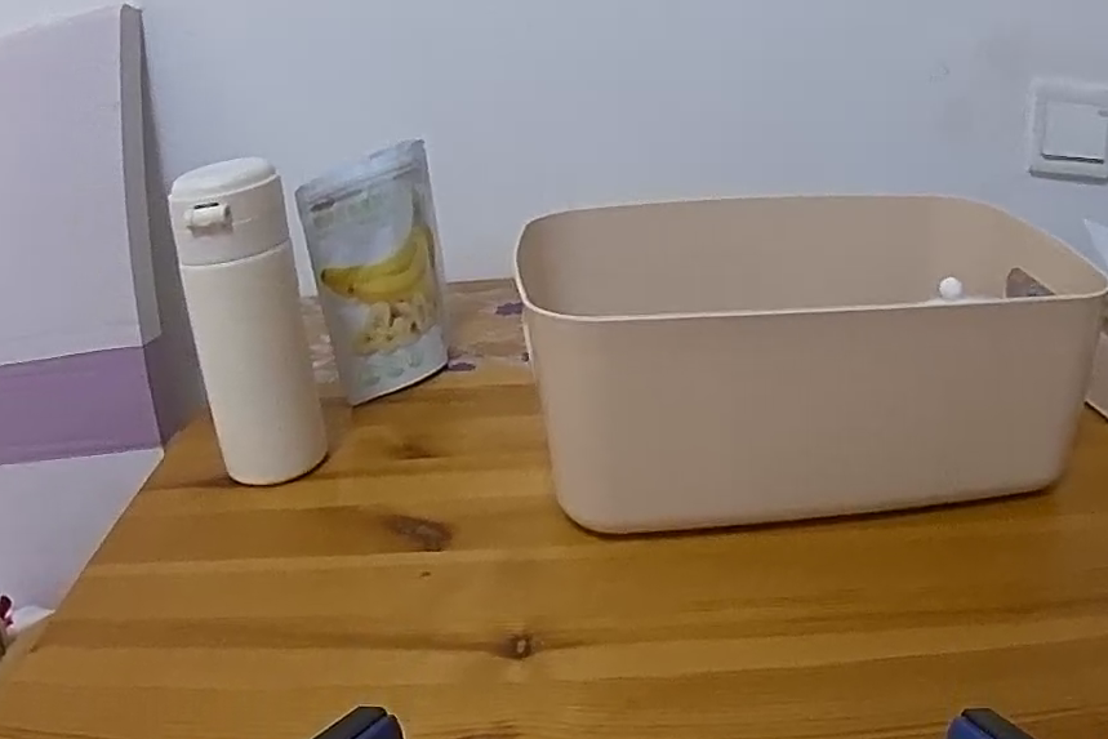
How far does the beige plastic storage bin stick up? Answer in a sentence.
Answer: It's 11.8 centimetres tall.
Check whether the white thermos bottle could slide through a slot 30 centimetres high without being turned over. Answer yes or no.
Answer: yes
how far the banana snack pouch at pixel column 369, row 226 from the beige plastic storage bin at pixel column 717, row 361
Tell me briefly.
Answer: Somewhere around 29.8 centimetres.
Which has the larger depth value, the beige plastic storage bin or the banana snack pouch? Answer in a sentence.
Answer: I'd go with the banana snack pouch.
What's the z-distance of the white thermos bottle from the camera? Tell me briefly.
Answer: Around 45.1 centimetres.
